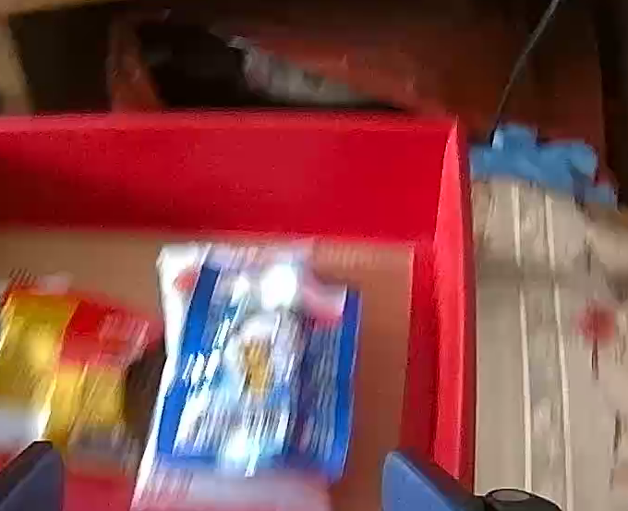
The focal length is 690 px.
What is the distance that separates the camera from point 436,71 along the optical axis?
40.0cm

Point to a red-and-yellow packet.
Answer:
(54, 377)

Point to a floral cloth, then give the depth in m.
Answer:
(574, 322), 0.297 m

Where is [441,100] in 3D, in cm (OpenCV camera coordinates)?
(7.7, -9.1, 39.7)

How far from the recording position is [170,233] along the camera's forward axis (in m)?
0.346

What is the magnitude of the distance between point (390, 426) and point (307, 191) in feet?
0.380

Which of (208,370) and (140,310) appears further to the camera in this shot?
(140,310)

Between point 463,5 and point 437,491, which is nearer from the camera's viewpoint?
point 437,491

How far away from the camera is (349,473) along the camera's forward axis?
252 mm

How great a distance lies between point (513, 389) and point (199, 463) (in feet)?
0.436

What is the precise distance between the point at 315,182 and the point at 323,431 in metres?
0.126

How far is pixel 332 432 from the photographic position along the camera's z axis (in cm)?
23.2

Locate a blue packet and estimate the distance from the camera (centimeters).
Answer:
[262,367], 24.6 centimeters

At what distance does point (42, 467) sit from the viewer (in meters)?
0.112

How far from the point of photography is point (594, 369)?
28.0 cm

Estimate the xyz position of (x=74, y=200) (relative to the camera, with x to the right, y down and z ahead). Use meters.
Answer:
(-0.123, -0.030, 0.340)

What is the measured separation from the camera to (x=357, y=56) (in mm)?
397

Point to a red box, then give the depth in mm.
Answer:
(177, 154), 315 mm

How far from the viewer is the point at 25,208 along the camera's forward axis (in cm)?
34.8

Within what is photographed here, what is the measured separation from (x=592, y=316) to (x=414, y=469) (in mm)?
213

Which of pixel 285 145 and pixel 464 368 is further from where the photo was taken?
pixel 285 145
